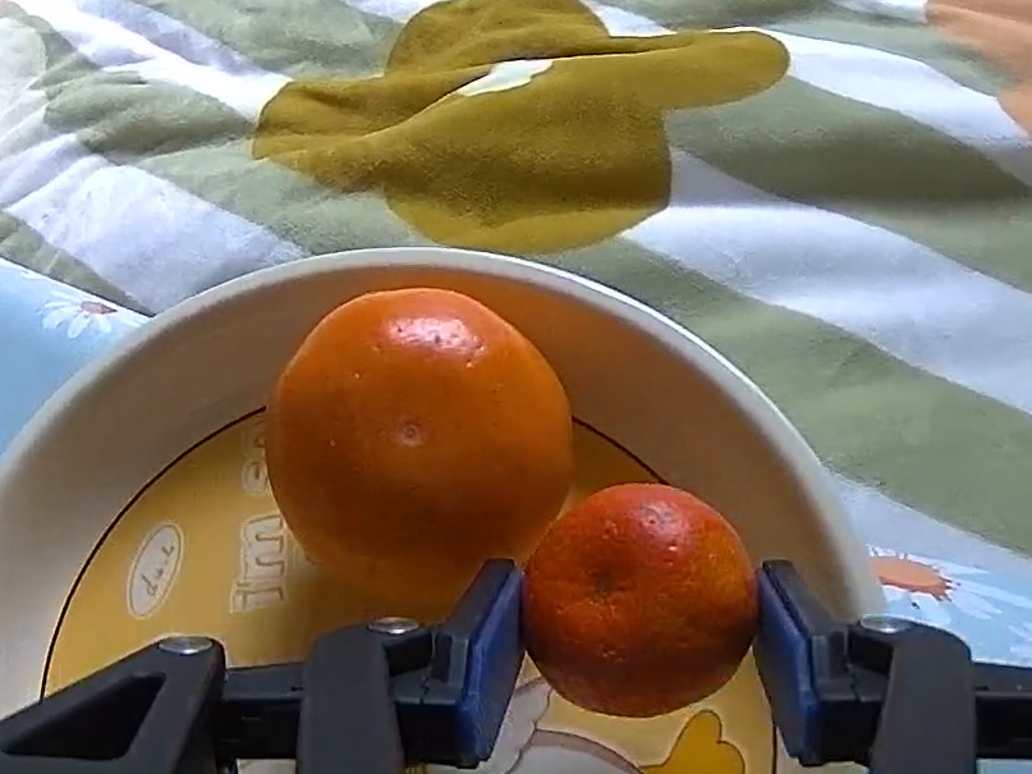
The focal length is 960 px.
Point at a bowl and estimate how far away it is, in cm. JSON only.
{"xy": [18, 452], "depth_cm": 18.2}
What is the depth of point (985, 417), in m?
0.430
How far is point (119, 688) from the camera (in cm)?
7.9
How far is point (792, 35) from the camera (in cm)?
56.5
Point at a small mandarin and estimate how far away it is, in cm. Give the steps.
Position in the image: (638, 594)
Endpoints: (634, 484), (645, 717)
Size in pixels = sqrt((645 - 634)**2 + (717 - 484)**2) = 233 px
Physical size ~ 3.3 cm
Depth = focal length * physical size / size in pixels = 960 * 3.3 / 233 = 13.6 cm
